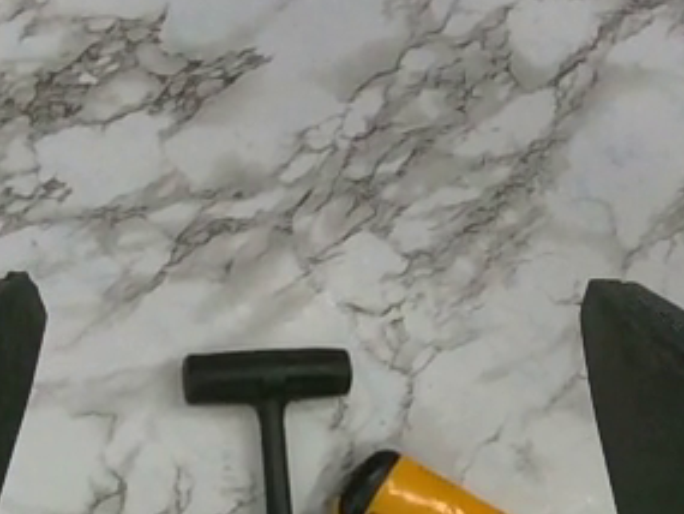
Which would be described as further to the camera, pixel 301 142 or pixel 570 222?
pixel 570 222

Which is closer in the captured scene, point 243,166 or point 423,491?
point 423,491

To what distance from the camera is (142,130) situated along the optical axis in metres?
0.446

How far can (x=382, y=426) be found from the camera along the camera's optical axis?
440 millimetres

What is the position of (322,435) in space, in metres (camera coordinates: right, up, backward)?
(-0.009, -0.080, -0.430)

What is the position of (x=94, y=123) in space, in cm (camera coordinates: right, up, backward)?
(-11.6, 6.3, -44.0)

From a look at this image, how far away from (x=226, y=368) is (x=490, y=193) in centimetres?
17.5

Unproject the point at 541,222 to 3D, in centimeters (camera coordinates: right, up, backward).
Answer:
(10.6, 1.9, -49.8)

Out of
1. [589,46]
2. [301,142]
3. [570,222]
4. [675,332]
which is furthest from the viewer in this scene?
[589,46]

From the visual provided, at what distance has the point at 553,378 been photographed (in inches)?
18.64

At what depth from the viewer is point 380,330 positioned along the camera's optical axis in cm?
45.3

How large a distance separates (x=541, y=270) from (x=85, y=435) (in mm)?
239

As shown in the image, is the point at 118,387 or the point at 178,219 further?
the point at 178,219

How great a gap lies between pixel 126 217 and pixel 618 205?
10.44 inches

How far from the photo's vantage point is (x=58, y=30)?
449 millimetres

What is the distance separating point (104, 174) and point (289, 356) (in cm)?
12.1

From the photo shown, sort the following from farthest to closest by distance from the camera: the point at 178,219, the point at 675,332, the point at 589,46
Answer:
the point at 589,46
the point at 178,219
the point at 675,332

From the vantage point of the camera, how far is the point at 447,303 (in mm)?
468

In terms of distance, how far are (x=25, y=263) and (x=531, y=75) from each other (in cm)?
28.9

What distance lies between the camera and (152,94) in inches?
17.82

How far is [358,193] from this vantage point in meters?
0.471

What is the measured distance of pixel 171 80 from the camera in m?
0.458

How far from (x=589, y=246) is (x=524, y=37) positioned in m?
0.126
